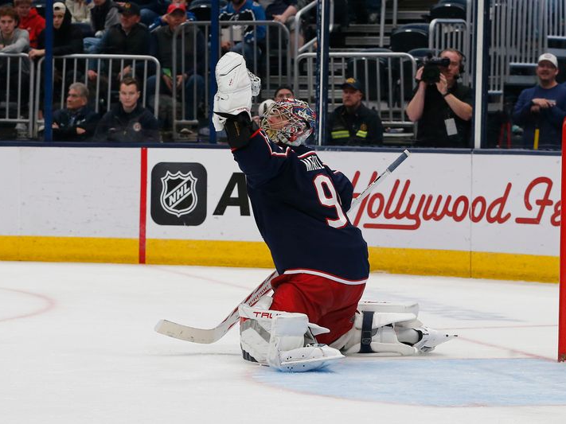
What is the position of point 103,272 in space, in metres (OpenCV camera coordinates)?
(-1.23, 0.42, 15.44)

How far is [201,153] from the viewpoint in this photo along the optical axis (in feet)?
54.2

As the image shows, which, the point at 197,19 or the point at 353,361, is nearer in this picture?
the point at 353,361

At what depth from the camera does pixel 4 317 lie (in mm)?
11142

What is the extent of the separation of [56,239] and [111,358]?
25.5 ft

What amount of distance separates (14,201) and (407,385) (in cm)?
903

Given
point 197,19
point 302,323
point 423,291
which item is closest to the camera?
point 302,323

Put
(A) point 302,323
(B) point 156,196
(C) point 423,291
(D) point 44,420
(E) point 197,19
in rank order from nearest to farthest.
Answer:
(D) point 44,420
(A) point 302,323
(C) point 423,291
(B) point 156,196
(E) point 197,19

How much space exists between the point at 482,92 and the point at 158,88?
11.4 feet

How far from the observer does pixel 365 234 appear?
15.9 meters

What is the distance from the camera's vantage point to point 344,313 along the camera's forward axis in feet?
29.9

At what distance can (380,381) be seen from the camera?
8100 millimetres

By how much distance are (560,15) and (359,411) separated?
1054 cm

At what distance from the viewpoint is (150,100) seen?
17976 millimetres

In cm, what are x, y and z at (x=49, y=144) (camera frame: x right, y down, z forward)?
(-174, -50, 1667)

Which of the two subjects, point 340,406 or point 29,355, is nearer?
point 340,406

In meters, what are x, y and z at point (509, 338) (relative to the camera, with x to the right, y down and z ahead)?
(1.06, 0.59, 10.42)

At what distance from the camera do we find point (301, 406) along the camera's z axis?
7148 millimetres

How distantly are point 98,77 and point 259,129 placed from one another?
9.67m

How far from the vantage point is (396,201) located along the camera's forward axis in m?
15.7

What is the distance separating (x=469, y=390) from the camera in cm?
781

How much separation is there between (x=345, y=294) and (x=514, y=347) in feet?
4.11
